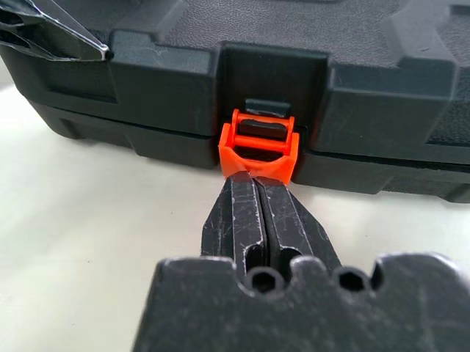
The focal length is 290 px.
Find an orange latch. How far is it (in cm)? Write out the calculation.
Location: (239, 148)
Edge pixels: (220, 141), (297, 151)
Size in pixels = √((297 − 220)² + (151 − 141)²) = 78 px
True size ≈ 2.8 cm
Depth = focal length × true size / size in pixels = 290 × 2.8 / 78 = 10.4 cm
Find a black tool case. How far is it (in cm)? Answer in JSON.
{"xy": [147, 76], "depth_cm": 10.0}
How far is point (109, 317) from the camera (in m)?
0.10
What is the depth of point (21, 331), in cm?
10.0
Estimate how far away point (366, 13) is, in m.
0.11
